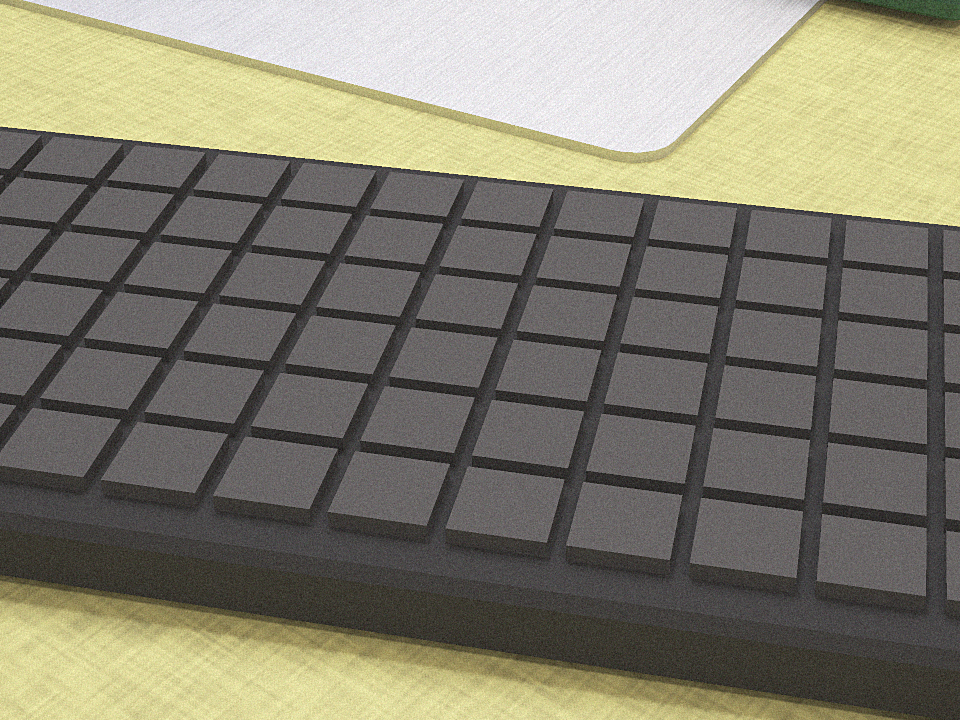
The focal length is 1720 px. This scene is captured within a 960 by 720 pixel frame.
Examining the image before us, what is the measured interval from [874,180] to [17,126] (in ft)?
0.67

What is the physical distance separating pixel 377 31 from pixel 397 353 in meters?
0.17

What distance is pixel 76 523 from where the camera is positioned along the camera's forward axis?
0.27 meters

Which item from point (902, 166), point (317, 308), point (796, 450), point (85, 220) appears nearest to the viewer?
point (796, 450)

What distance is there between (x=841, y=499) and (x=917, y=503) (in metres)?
0.01

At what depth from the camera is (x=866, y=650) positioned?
251 millimetres

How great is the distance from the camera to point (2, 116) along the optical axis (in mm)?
423

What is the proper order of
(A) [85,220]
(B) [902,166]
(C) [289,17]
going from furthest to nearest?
(C) [289,17] → (B) [902,166] → (A) [85,220]

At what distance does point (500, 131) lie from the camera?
0.42m

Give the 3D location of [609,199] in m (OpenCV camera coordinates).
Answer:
(0.027, -0.033, 0.354)

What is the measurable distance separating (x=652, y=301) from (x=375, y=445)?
0.217 ft

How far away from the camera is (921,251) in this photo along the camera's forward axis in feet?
1.10

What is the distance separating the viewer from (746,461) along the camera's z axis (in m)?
0.28

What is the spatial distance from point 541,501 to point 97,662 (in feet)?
0.24

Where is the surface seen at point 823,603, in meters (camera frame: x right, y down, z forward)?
(0.051, 0.036, 0.258)

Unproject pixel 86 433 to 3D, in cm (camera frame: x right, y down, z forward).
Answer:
(-6.6, 1.2, 28.7)

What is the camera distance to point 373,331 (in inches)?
12.32

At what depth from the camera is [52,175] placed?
36.3cm

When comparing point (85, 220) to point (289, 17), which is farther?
point (289, 17)

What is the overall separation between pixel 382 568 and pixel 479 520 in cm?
1.7

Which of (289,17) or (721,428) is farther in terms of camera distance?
(289,17)

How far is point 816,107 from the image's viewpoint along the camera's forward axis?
0.43 metres
